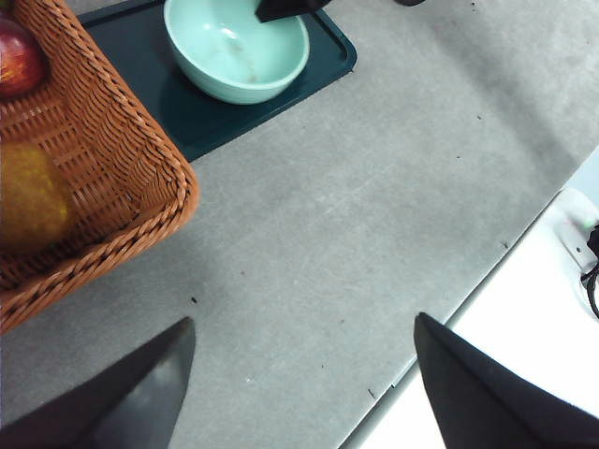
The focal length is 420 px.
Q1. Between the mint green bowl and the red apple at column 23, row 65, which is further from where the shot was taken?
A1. The mint green bowl is deeper.

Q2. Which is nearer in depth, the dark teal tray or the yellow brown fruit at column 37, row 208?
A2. The yellow brown fruit is closest.

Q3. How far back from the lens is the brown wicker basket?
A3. The brown wicker basket sits about 12.7 inches away.

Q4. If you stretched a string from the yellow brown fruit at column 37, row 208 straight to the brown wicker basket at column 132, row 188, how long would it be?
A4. I get 2.7 inches.

